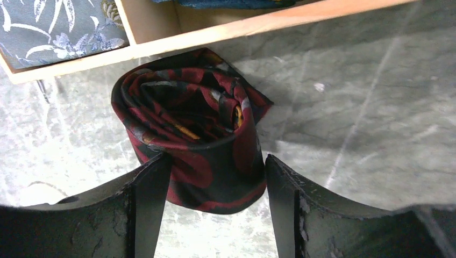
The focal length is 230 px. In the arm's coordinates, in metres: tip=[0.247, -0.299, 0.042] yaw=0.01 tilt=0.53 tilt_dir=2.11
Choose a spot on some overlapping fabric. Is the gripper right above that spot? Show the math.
Overlapping fabric: pixel (190, 109)
Going straight down, the gripper lands at: (217, 157)
Error right in the picture ≈ -0.022 m
Error up in the picture ≈ 0.026 m
Picture right, in the arm's axes = (cos(yaw), sin(yaw)) = (cos(0.01), sin(0.01)) = (1.000, 0.010)
Picture up, in the arm's axes = (-sin(yaw), cos(yaw)) = (-0.010, 1.000)
Move = error right · picture right + error up · picture up = -0.022 · (1.000, 0.010) + 0.026 · (-0.010, 1.000) = (-0.022, 0.026) m
Target = tip + move = (0.247, -0.299) + (-0.022, 0.026) = (0.225, -0.273) m
Length of the move = √((-0.022)² + 0.026²) = 0.034 m
Lined up (within 0.02 m)? 0.034 ≥ 0.02, so no
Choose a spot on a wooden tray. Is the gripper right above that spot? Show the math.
Wooden tray: pixel (166, 27)
Going straight down, the gripper lands at: (217, 157)
Error right in the picture ≈ -0.034 m
Error up in the picture ≈ 0.075 m
Picture right, in the arm's axes = (cos(yaw), sin(yaw)) = (cos(0.01), sin(0.01)) = (1.000, 0.010)
Picture up, in the arm's axes = (-sin(yaw), cos(yaw)) = (-0.010, 1.000)
Move = error right · picture right + error up · picture up = -0.034 · (1.000, 0.010) + 0.075 · (-0.010, 1.000) = (-0.035, 0.075) m
Target = tip + move = (0.247, -0.299) + (-0.035, 0.075) = (0.212, -0.224) m
Length of the move = √((-0.035)² + 0.075²) = 0.083 m
Lined up (within 0.02 m)? 0.083 ≥ 0.02, so no
